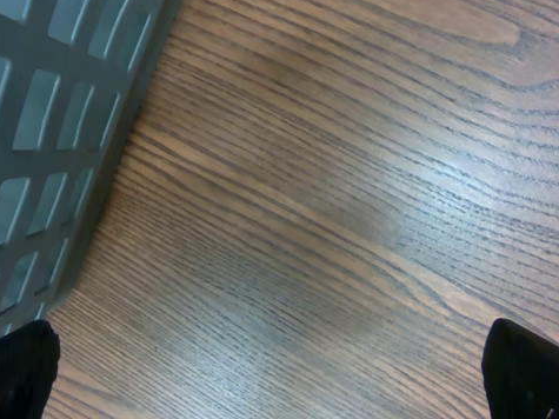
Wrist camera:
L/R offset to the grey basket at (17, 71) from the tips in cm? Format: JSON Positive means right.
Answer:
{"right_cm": -7.8}
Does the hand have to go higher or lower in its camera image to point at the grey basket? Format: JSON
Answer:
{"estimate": "up"}
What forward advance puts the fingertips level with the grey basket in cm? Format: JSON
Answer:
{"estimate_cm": 5.8}
